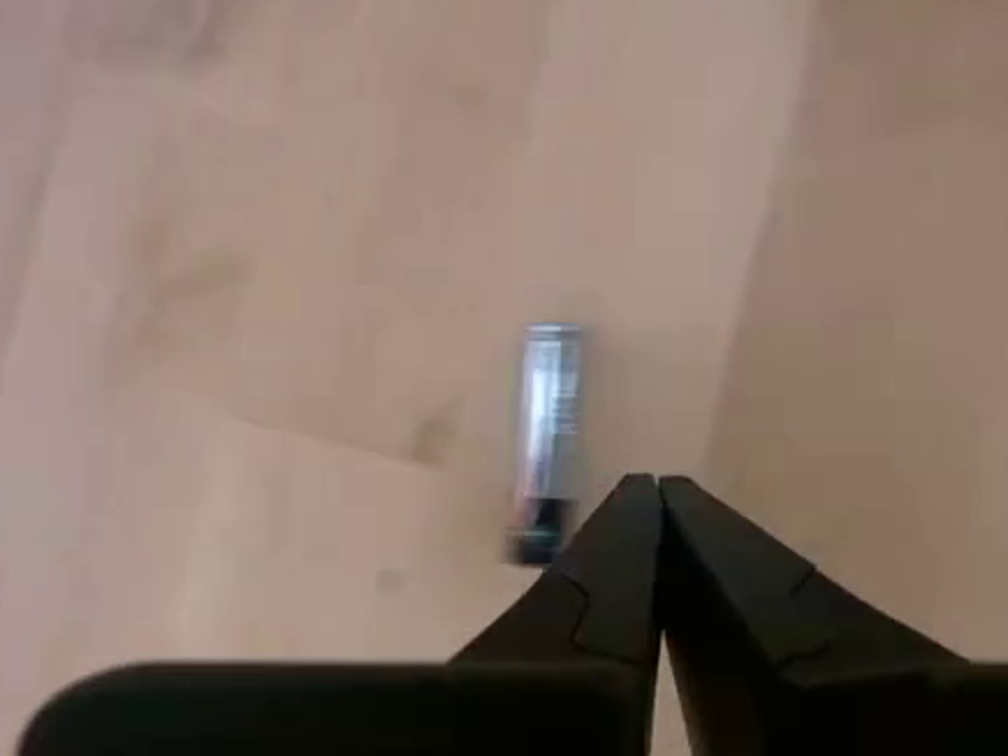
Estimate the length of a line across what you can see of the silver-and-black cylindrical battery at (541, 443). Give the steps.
True size ~ 1.0 cm
Edges: (520, 442), (578, 446)
Size in the image = sqrt((578 - 520)**2 + (446 - 442)**2) = 58 px
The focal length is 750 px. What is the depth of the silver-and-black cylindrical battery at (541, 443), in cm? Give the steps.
Depth = focal length * true size / size in the image = 750 * 1.0 / 58 = 12.9 cm
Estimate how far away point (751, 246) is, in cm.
13.2
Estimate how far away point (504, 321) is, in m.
0.136
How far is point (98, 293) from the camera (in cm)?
14.3
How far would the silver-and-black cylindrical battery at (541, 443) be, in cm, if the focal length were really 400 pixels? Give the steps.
Depth = focal length * true size / size in the image = 400 * 1.0 / 58 = 6.9 cm
